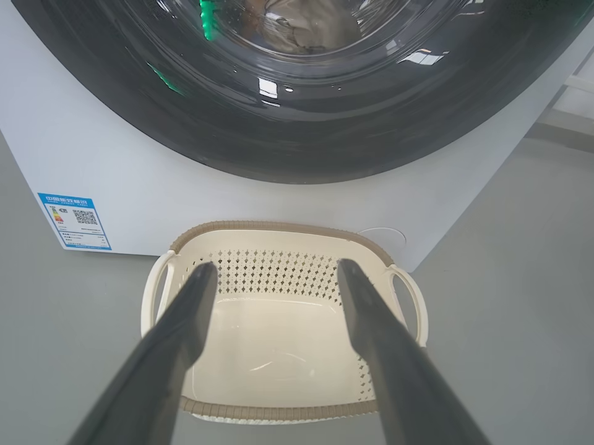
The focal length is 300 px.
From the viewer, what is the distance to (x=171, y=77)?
9.74 inches

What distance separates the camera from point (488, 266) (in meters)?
0.608

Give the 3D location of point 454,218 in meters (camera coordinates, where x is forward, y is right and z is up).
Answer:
(0.443, 0.225, 0.005)

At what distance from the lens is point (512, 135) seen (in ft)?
1.140

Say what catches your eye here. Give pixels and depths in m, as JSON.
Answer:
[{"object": "blue label", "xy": [75, 220], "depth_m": 0.389}, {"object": "washing machine", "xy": [137, 179], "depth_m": 0.348}]

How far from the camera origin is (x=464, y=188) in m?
0.400

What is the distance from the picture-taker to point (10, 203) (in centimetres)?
48.0

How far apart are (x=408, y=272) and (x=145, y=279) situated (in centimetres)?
43.8

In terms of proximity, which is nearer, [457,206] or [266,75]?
[266,75]

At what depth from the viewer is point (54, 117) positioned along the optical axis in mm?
282

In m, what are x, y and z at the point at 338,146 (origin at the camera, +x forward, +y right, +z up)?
(0.288, 0.039, 0.072)

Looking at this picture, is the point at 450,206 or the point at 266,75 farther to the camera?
the point at 450,206

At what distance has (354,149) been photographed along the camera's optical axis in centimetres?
29.0

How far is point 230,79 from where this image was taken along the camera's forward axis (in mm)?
269

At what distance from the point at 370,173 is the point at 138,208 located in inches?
11.37

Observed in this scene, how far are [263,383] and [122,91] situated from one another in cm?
35.6

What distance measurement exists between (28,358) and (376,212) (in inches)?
18.42

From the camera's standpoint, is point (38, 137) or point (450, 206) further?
point (450, 206)
